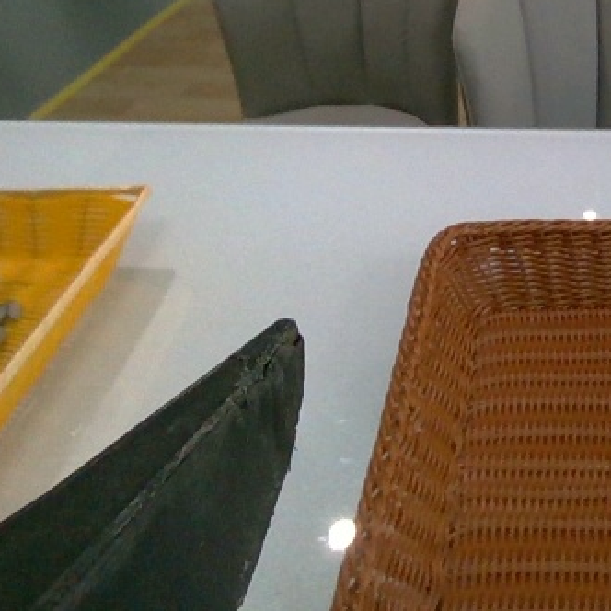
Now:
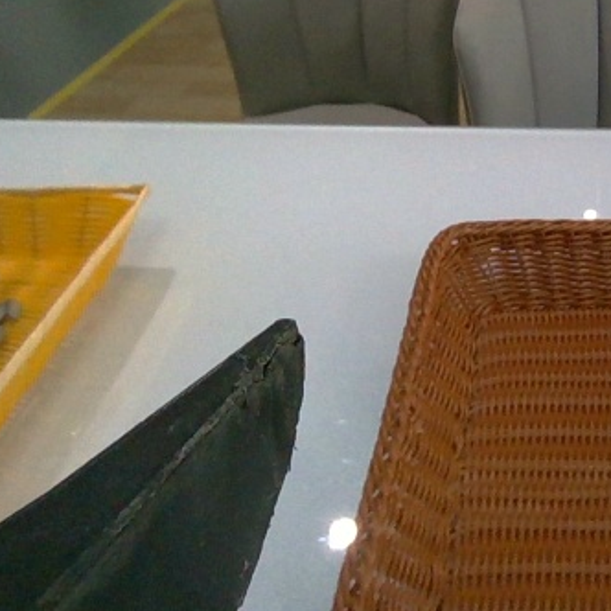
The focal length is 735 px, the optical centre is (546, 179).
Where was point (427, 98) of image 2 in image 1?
[427, 99]
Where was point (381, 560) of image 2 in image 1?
[381, 559]
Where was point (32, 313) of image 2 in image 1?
[32, 314]
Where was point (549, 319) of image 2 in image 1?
[548, 319]
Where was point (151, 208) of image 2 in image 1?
[151, 209]
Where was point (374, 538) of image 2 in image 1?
[373, 537]
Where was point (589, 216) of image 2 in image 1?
[588, 216]
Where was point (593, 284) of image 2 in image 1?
[592, 284]
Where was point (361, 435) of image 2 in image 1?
[361, 435]
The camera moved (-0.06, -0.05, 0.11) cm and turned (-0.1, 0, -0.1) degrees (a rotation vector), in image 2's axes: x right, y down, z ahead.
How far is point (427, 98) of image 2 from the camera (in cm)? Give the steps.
In image 1: (427, 99)
Lens distortion: small
With the camera's turn undone = (427, 99) rotated by (0.1, 0, 0.1) degrees = (427, 97)
Shift in y = 97 - 98 = -1 px, too small to triangulate
Estimated depth: about 136.3 cm
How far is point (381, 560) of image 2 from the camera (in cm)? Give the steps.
In image 1: (381, 559)
Lens distortion: small
With the camera's turn undone = (381, 559) rotated by (0.1, 0, 0.1) degrees = (380, 557)
Shift in y = 557 - 560 = -3 px, too small to triangulate
Estimated depth: about 35.4 cm
